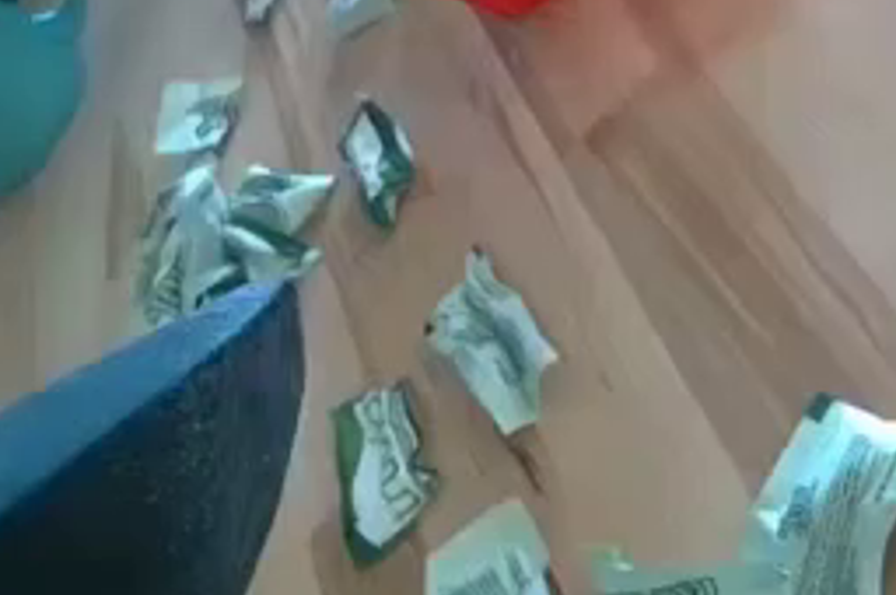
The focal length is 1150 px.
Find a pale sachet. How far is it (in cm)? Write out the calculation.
Location: (852, 463)
Edge pixels: (750, 528), (885, 567)
Apparent size = √((885 − 750)² + (567 − 528)²) = 141 px
Physical size ≈ 2.9 cm
Distance from the camera = focal length × physical size / apparent size = 1150 × 2.9 / 141 = 23.7 cm
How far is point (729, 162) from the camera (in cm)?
31.5
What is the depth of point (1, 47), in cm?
57.6
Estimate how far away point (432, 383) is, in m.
0.346
